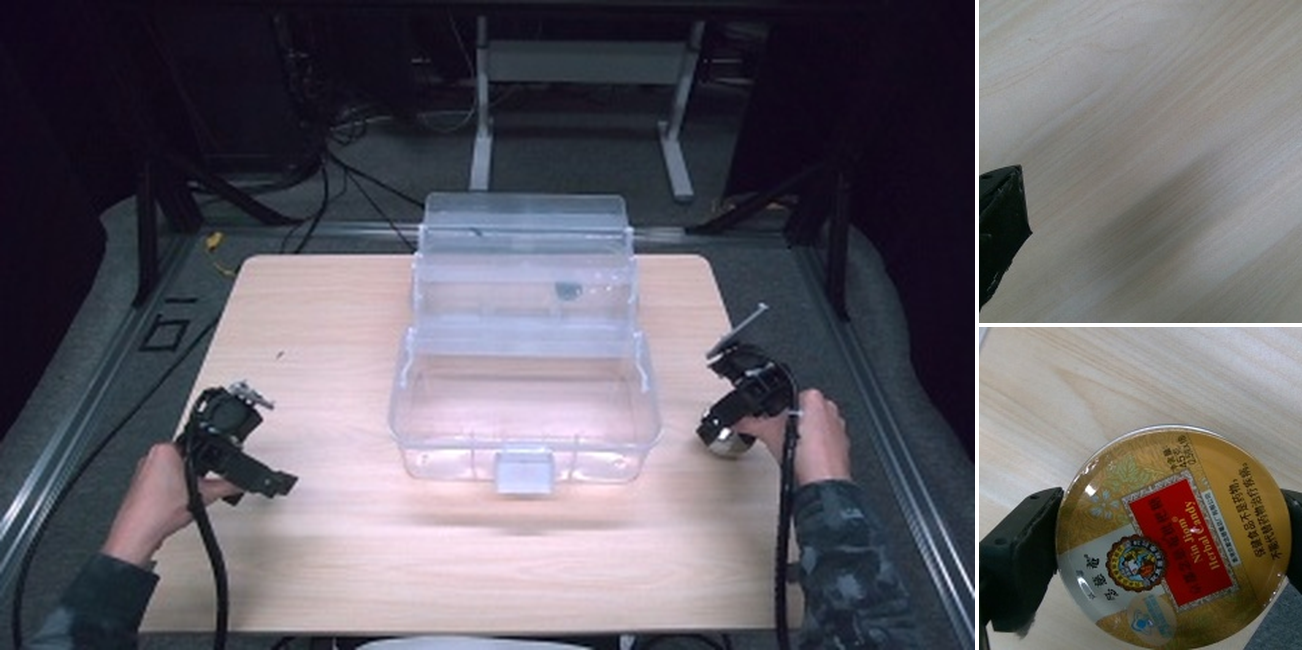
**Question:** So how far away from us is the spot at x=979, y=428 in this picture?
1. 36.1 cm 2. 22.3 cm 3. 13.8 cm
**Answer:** 3

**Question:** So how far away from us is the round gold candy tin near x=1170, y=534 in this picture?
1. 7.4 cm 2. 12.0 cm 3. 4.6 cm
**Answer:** 1

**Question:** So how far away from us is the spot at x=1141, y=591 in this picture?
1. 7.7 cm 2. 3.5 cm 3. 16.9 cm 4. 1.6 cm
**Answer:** 1

